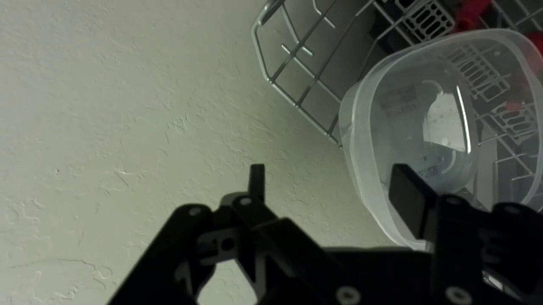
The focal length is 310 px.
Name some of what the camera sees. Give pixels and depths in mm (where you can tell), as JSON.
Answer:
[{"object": "wall", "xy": [127, 127], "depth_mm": 328}, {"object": "bowl", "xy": [402, 101]}]

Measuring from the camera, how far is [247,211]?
115mm

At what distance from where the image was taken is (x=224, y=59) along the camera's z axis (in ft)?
1.423

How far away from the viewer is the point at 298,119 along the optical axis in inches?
18.34

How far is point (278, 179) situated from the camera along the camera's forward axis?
40.5cm

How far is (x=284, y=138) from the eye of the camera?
0.437m

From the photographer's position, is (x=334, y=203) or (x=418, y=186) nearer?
(x=418, y=186)

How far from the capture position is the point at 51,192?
0.891 ft

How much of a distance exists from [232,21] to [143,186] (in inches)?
11.37

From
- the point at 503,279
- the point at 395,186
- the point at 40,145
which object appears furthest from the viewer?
the point at 40,145

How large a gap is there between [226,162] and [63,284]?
19.2 cm

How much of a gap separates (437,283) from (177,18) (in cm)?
43.8

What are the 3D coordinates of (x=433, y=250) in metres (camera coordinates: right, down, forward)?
(0.045, 0.027, 0.088)

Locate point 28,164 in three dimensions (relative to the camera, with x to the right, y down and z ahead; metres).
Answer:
(-0.213, 0.010, 0.271)

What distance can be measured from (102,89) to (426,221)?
1.082 ft

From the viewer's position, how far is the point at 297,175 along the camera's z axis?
1.390 ft

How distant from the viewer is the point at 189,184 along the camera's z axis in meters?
0.339

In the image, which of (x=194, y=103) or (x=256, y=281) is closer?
(x=256, y=281)
